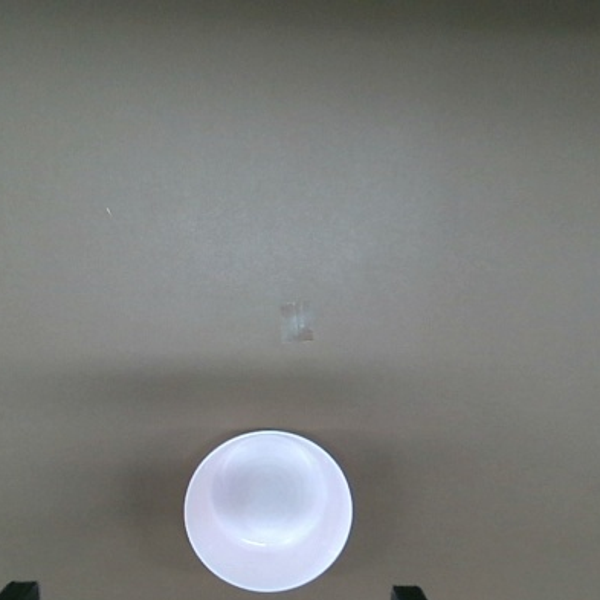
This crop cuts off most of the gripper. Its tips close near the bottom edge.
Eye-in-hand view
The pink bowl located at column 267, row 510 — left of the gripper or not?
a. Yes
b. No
b
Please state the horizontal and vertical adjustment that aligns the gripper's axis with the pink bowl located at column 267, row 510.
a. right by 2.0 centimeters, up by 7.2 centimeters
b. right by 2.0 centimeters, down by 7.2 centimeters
b
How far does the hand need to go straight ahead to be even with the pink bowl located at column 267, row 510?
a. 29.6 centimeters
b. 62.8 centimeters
a
